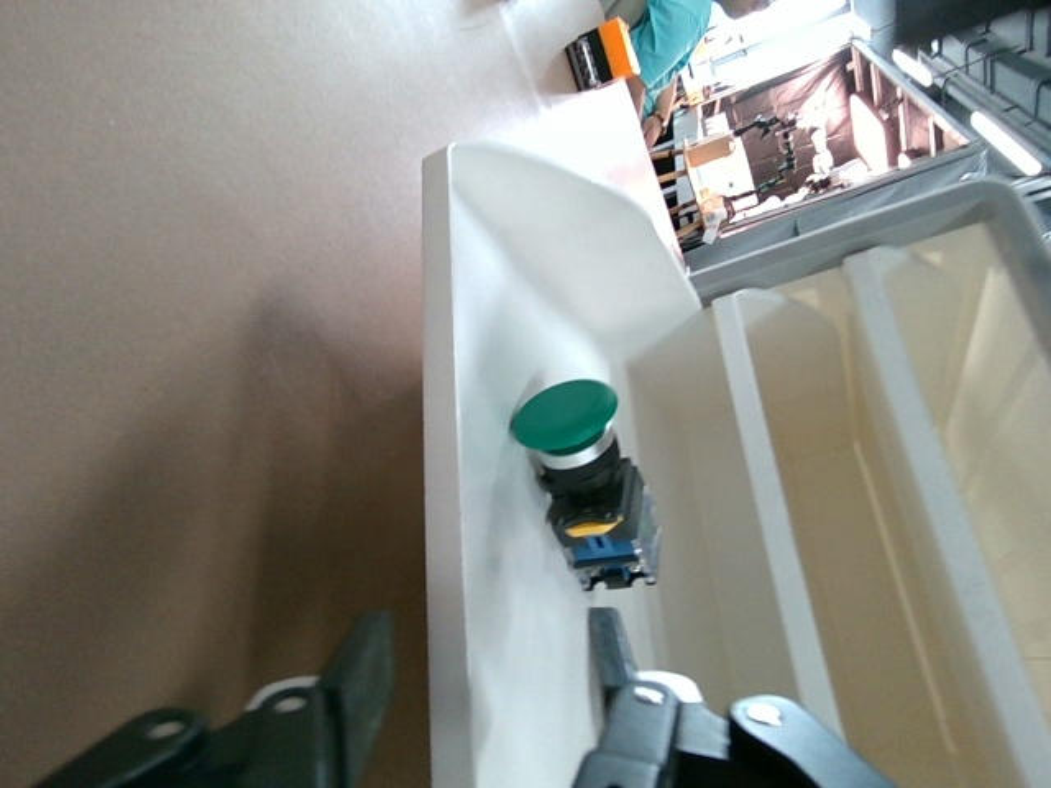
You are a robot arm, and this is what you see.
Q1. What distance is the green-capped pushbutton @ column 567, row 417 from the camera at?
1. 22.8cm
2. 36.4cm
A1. 1.

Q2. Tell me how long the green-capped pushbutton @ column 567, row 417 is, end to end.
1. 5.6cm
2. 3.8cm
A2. 2.

